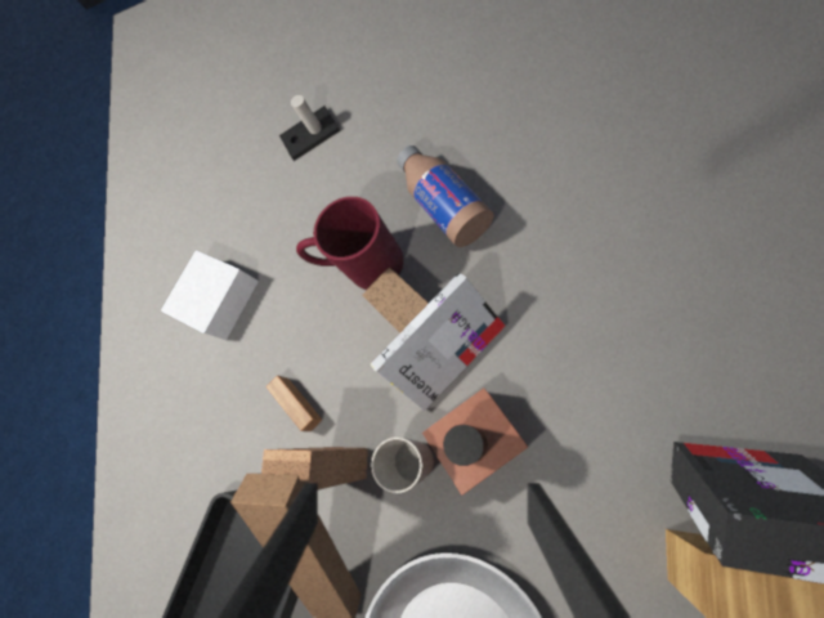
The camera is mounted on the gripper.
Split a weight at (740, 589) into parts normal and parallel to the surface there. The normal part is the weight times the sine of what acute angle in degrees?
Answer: Roughly 90°.
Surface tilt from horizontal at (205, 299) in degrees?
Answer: Roughly 0°.
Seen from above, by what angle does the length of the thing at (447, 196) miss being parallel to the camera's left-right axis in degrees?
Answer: Roughly 55°.
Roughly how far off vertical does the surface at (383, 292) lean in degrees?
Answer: Roughly 90°.
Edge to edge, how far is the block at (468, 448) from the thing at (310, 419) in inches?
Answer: Roughly 5 inches.
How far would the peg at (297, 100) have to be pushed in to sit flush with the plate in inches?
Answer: Roughly 2 inches.
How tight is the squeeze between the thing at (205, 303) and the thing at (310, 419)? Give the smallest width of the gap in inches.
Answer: Roughly 4 inches.
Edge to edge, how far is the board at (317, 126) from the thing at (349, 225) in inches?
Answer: Roughly 7 inches.
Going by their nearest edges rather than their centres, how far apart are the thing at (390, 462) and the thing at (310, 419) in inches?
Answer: Roughly 4 inches.
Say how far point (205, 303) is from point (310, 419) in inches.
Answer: Roughly 8 inches.
